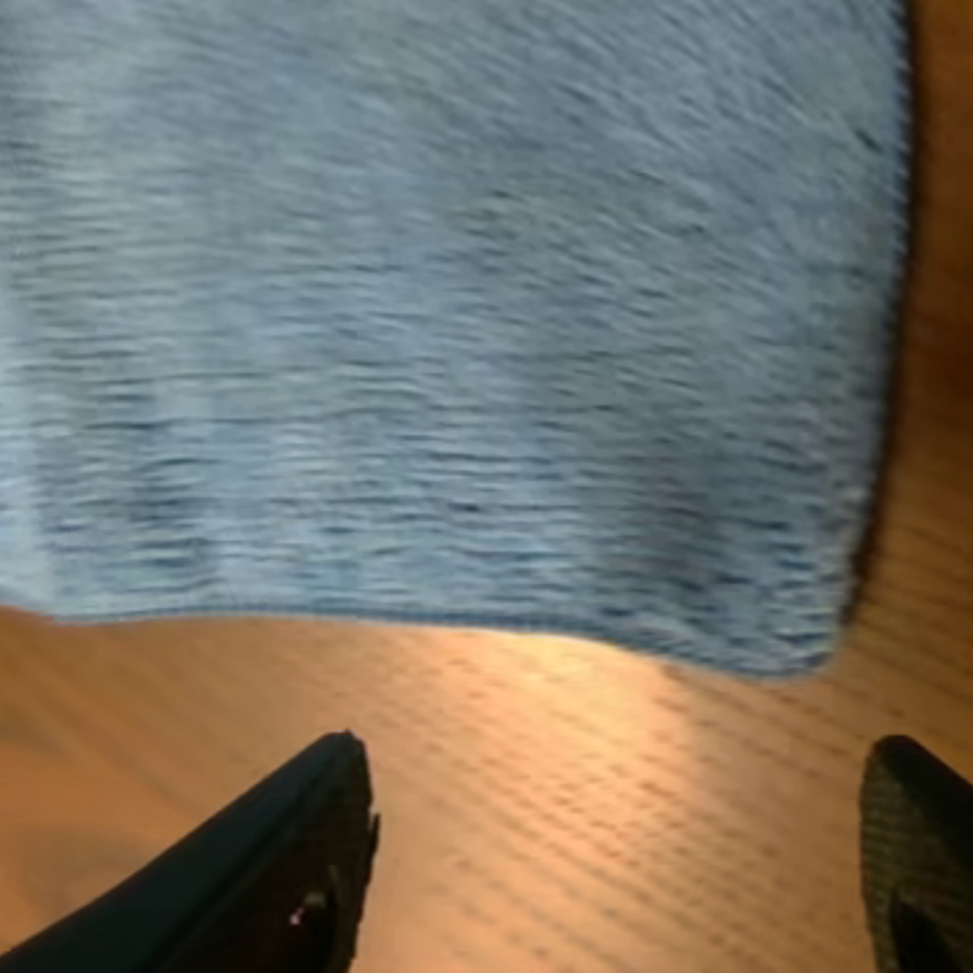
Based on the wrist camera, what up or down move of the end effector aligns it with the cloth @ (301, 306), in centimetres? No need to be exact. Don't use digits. up by four centimetres
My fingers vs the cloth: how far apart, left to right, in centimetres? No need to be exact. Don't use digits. left by five centimetres
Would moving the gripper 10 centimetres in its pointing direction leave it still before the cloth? no
